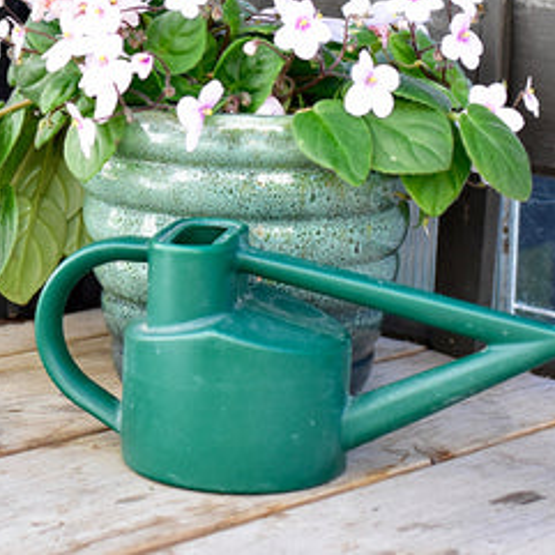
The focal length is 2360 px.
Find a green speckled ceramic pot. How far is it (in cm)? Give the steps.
Location: (249, 196)
Endpoints: (90, 180), (401, 240)
Span in pixels = √((401 - 90)² + (240 - 180)²) = 317 px
Real span ≈ 18.9 cm
Distance from the camera = focal length × real span / span in pixels = 2360 × 18.9 / 317 = 140.7 cm
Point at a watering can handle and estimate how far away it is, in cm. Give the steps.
Location: (56, 325)
Endpoints: (72, 399), (90, 245)
Span in pixels = √((90 - 72)² + (399 - 245)²) = 155 px
Real span ≈ 9.0 cm
Distance from the camera = focal length × real span / span in pixels = 2360 × 9.0 / 155 = 137.0 cm
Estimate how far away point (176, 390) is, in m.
1.295
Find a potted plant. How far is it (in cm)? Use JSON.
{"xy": [229, 113], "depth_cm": 140.2}
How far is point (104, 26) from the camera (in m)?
1.381
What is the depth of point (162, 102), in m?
1.431
